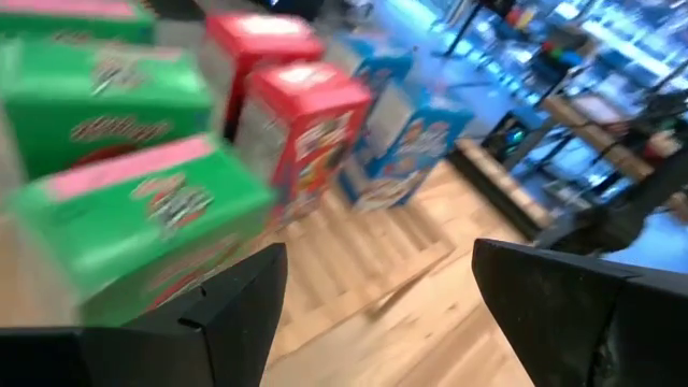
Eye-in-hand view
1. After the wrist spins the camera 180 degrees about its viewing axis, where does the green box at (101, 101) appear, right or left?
Right.
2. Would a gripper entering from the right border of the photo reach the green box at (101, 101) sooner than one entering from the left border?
No.
